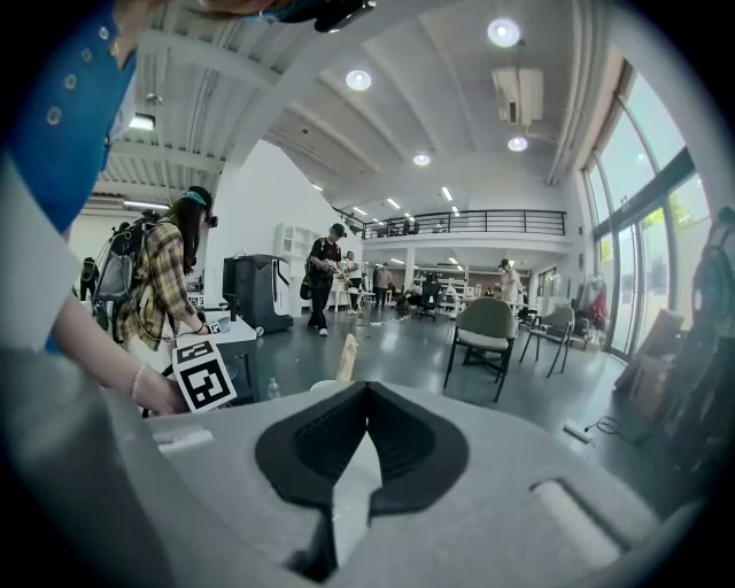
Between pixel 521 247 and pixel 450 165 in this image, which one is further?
pixel 450 165

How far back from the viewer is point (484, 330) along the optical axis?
1.10 m

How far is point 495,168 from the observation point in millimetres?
4320

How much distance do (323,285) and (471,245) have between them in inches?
200.21

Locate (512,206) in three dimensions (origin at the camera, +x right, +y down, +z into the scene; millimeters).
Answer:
(4584, -2888, 4271)

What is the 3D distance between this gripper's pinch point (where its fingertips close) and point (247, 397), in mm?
1192

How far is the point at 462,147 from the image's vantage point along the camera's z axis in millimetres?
4577

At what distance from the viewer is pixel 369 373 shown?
1552mm

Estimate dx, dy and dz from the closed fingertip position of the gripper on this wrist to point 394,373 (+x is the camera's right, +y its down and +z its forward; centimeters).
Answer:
(23.7, 69.3, 145.5)

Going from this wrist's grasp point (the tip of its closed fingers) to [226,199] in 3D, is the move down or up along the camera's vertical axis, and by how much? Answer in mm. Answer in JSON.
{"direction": "up", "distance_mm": 1406}

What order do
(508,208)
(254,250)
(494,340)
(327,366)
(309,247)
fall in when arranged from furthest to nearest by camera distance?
(508,208) → (309,247) → (254,250) → (327,366) → (494,340)

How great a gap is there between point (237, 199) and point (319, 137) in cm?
471.6

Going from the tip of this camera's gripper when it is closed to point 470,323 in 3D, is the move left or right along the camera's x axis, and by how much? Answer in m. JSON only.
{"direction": "right", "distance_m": 0.747}

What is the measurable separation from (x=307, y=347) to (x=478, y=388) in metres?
1.84

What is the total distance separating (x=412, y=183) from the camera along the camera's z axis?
20.673 ft

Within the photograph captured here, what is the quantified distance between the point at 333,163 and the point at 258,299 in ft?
22.90

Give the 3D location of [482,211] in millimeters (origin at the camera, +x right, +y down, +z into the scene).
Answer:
(3741, -2790, 4838)

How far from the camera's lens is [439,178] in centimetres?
569.6

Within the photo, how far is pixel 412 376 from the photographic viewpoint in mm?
1522

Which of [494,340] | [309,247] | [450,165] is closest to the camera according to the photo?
[494,340]

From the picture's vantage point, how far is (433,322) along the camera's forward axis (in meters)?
4.17

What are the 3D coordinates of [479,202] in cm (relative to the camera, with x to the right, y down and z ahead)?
(377.7, -322.5, 499.5)

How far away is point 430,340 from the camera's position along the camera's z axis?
2.67 metres

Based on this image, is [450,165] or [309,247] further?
[450,165]

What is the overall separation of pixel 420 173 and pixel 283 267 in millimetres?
6719

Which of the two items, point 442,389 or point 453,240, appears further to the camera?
point 453,240

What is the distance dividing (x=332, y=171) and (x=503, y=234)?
7.17 m
